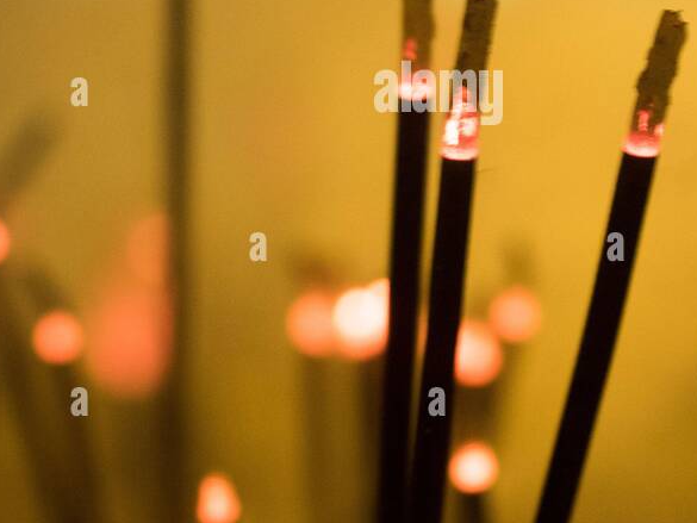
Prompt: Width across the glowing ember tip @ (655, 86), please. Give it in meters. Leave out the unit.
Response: 0.003

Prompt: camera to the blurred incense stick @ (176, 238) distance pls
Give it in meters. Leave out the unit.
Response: 0.225

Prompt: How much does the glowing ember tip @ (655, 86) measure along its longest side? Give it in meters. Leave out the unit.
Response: 0.014

